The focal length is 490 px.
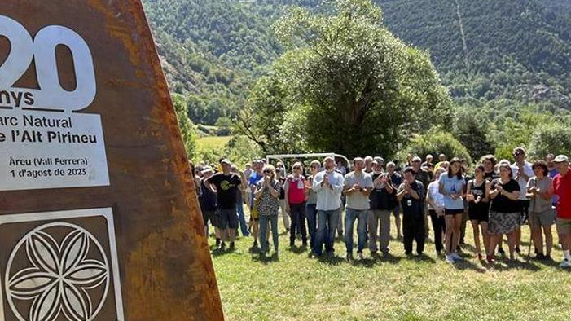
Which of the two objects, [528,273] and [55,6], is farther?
[528,273]

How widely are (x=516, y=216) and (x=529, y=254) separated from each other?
1.22 m

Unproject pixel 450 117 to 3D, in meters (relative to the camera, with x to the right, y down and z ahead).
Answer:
(15.54, -4.04, 46.20)

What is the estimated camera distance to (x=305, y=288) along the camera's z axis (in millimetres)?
7966

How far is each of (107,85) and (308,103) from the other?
1125 inches

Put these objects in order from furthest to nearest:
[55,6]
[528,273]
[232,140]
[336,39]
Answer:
[232,140] > [336,39] > [528,273] > [55,6]

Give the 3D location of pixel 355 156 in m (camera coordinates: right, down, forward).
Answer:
(4.17, -0.27, 29.28)

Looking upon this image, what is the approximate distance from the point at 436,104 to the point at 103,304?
36651 mm

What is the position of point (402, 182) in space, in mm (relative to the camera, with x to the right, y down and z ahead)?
(2502, 476, 10485)

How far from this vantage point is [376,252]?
34.2 feet

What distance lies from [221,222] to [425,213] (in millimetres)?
4821

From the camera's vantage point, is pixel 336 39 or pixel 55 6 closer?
pixel 55 6

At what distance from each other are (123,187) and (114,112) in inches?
13.3

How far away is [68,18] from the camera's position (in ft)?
6.91

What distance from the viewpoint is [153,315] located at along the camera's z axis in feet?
7.00

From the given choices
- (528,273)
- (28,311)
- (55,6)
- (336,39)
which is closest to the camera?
(28,311)

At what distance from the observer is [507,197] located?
897 cm

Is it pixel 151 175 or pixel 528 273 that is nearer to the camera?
pixel 151 175

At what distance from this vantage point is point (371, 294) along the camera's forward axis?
7.57 metres

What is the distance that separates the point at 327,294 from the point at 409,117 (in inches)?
954

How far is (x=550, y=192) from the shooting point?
9183mm

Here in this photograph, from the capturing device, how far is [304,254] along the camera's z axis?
35.1 feet

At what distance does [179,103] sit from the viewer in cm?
6337
